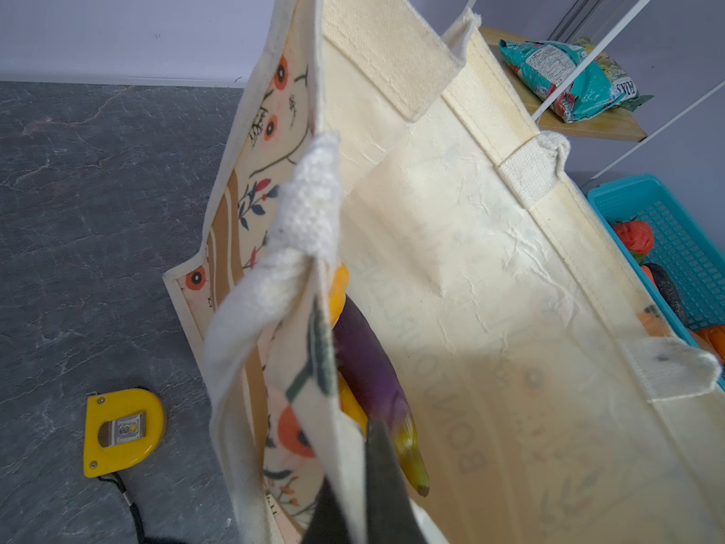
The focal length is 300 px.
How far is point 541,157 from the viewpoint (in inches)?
7.75

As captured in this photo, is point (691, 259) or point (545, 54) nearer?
point (545, 54)

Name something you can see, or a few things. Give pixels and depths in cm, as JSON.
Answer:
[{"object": "purple eggplant", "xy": [368, 367], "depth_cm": 24.9}, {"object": "yellow tape measure", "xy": [123, 431], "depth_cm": 24.7}]

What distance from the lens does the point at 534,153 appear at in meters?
0.196

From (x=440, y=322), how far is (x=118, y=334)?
0.311 meters

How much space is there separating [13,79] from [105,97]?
0.308ft

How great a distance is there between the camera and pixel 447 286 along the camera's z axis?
27.5 centimetres

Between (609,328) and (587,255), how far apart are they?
0.161 ft

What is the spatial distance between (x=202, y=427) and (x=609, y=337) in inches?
13.43

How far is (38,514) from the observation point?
0.231 m

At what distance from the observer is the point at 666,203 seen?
1.903 ft

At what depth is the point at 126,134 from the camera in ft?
1.248

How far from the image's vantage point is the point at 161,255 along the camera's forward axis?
335mm

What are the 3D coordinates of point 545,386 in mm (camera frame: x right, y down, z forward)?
(141, 82, 240)

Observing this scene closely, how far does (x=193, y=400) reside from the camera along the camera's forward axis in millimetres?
292

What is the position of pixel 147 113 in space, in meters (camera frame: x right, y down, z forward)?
(-0.289, -0.199, 0.402)

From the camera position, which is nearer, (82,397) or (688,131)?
(82,397)

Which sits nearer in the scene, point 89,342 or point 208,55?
point 89,342
